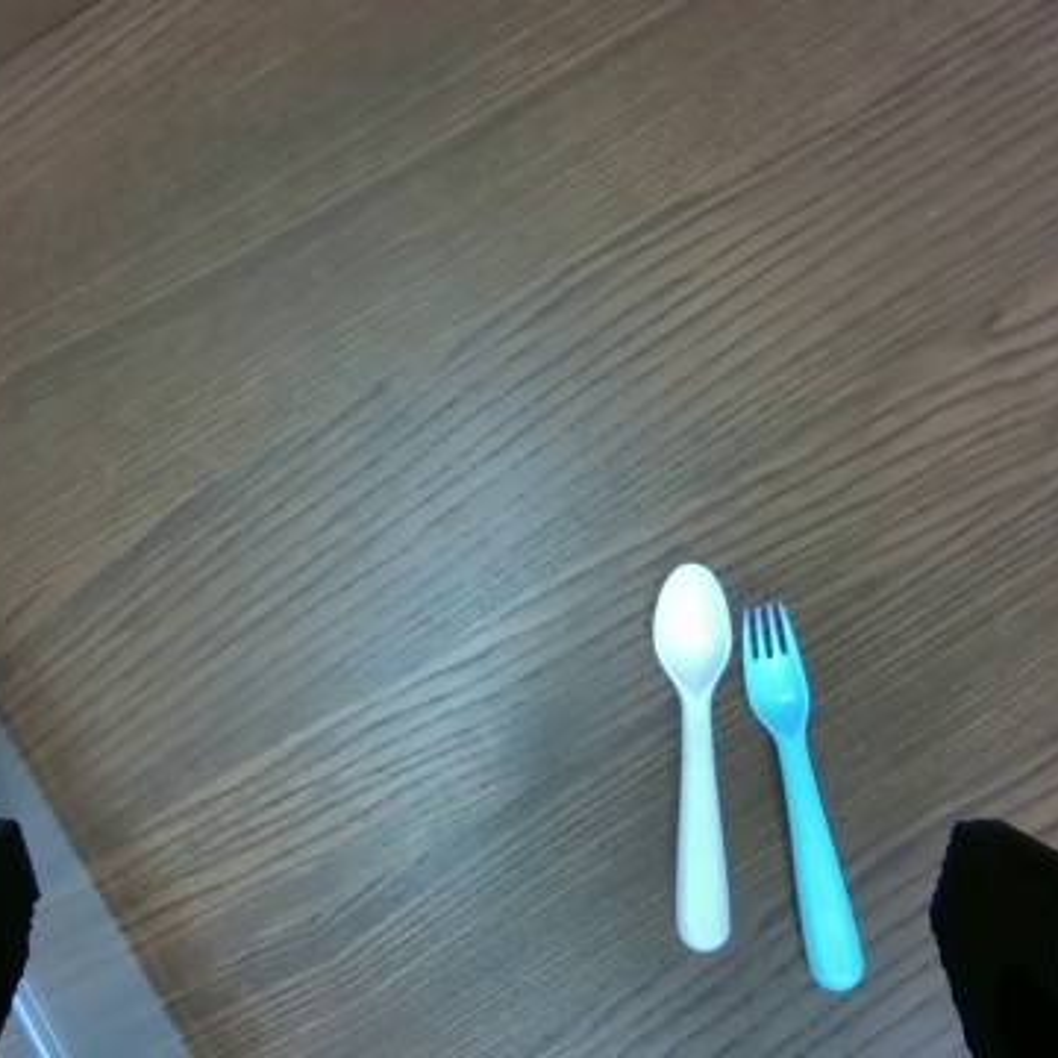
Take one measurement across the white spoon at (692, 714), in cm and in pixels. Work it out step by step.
True size ≈ 15.8 cm
Edge pixels: (692, 565), (692, 947)
Apparent size = 947 - 565 = 382 px
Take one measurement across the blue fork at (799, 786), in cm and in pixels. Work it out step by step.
True size ≈ 15.7 cm
Edge pixels: (758, 605), (846, 989)
Apparent size = sqrt((846 - 758)^2 + (989 - 605)^2) = 394 px
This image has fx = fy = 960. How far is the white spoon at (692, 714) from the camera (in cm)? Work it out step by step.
Depth = focal length * true size / apparent size = 960 * 15.8 / 382 = 39.7 cm
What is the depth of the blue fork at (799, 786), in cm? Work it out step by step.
Depth = focal length * true size / apparent size = 960 * 15.7 / 394 = 38.3 cm
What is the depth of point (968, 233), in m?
0.425
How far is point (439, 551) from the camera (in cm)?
43.3
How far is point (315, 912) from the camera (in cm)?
41.8
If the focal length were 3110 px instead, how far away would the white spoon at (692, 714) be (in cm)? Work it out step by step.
Depth = focal length * true size / apparent size = 3110 * 15.8 / 382 = 128.6 cm
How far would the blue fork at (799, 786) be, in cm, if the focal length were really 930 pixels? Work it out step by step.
Depth = focal length * true size / apparent size = 930 * 15.7 / 394 = 37.1 cm
